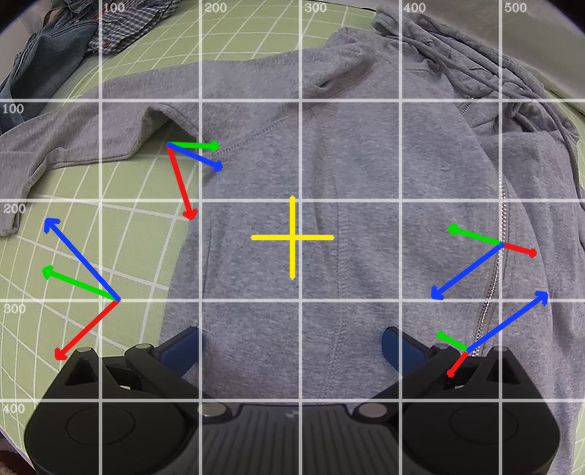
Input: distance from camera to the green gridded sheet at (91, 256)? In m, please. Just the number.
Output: 0.169
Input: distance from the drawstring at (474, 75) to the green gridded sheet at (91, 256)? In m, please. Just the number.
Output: 0.424
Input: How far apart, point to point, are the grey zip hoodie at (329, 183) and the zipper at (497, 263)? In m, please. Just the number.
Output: 0.128
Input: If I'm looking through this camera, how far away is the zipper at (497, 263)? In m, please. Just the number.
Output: 0.147
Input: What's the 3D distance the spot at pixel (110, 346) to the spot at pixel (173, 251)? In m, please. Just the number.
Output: 0.085
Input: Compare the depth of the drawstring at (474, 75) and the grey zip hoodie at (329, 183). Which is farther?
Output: drawstring
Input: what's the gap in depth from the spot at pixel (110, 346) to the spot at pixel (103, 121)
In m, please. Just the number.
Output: 0.039
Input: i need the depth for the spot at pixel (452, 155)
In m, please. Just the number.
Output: 0.172
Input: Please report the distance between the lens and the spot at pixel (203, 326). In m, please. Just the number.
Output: 0.149
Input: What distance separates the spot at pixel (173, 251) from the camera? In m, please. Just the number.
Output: 0.170
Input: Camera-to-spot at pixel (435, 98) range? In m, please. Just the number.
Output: 0.195
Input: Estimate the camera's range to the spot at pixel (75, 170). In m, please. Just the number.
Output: 0.186
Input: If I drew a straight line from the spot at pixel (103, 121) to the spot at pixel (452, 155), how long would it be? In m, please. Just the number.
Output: 0.315
